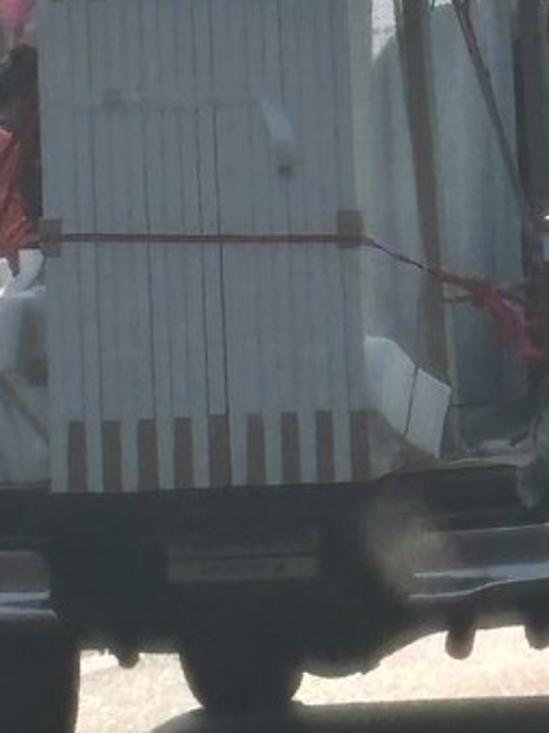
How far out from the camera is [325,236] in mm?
8494

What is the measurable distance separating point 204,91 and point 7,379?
0.81 meters

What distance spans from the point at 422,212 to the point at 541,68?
0.50 meters

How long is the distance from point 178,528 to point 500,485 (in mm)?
736

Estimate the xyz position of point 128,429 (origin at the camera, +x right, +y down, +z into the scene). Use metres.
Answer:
(-0.33, 0.14, 8.53)

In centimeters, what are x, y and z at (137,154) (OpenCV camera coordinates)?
(-31, -48, 859)

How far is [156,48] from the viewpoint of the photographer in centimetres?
860

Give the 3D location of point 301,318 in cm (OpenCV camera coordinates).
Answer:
(6, -11, 849)

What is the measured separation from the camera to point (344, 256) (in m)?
8.49

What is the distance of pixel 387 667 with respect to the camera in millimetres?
12298

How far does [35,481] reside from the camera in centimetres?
872

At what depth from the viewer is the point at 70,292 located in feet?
28.2

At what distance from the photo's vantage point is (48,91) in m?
8.62

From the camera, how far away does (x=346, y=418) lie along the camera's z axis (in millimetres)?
8421

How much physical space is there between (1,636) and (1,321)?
97 cm

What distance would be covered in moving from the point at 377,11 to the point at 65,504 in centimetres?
133

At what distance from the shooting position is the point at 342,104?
851 cm

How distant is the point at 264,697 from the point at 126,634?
267cm
